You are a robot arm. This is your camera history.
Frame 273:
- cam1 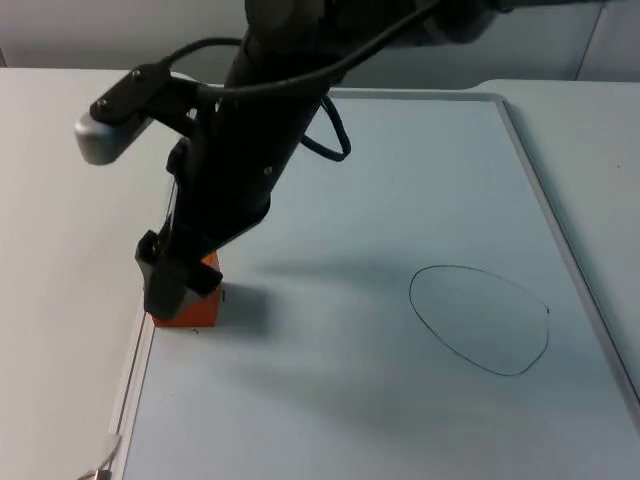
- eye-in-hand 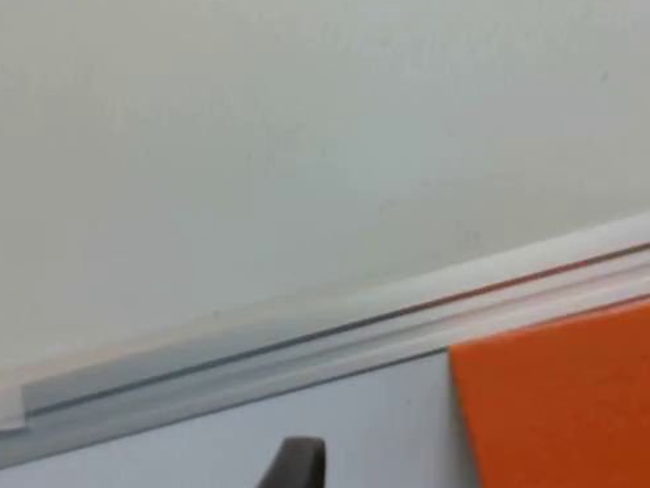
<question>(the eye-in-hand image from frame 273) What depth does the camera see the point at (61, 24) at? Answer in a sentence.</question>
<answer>Measured from the camera, the point at (61, 24) is 20.0 cm away.</answer>
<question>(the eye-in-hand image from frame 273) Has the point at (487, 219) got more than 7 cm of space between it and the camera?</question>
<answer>yes</answer>
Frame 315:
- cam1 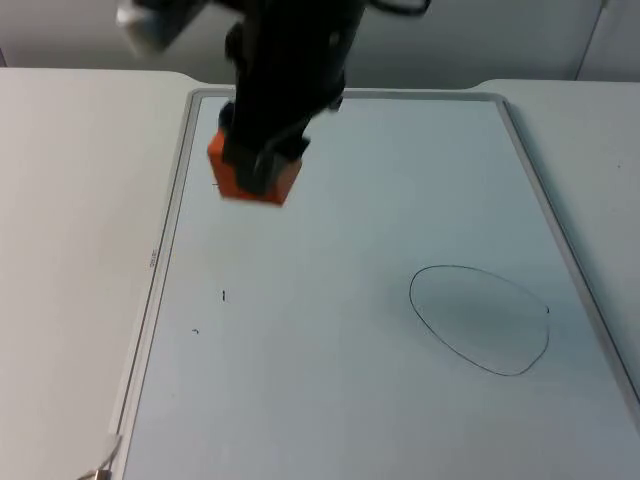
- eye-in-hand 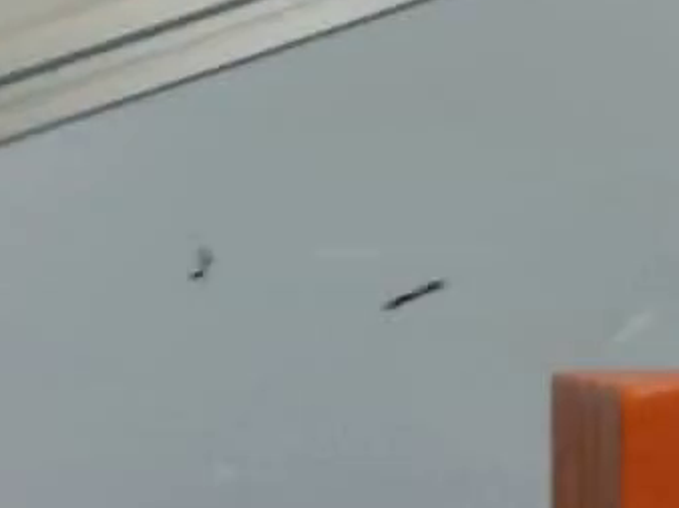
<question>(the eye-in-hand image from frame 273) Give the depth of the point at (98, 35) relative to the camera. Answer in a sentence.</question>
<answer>The range from the camera to the point at (98, 35) is 19.8 cm.</answer>
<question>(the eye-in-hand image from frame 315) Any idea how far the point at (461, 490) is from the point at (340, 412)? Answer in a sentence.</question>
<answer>The vector from the point at (461, 490) to the point at (340, 412) has a length of 3.2 cm.</answer>
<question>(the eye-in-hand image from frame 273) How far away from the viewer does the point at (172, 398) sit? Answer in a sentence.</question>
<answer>The camera is separated from the point at (172, 398) by 18.0 cm.</answer>
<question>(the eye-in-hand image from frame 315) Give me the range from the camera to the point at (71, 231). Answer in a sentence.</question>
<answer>The camera sees the point at (71, 231) at a depth of 25.9 cm.</answer>
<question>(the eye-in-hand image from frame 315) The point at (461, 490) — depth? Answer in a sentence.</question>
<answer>Along the camera's viewing axis, the point at (461, 490) is 26.4 cm out.</answer>
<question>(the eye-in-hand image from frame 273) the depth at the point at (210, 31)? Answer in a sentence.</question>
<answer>The depth of the point at (210, 31) is 19.5 cm.</answer>
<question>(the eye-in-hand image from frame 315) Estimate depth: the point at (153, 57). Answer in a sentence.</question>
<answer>The range from the camera to the point at (153, 57) is 26.1 cm.</answer>
